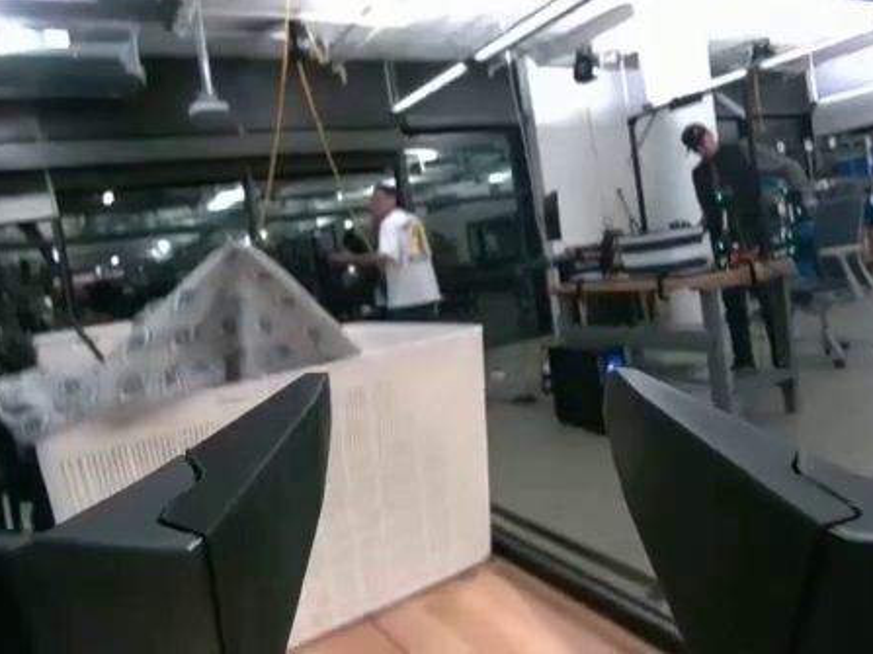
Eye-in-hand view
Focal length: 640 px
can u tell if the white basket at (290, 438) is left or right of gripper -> left
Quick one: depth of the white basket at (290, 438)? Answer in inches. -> 3.2
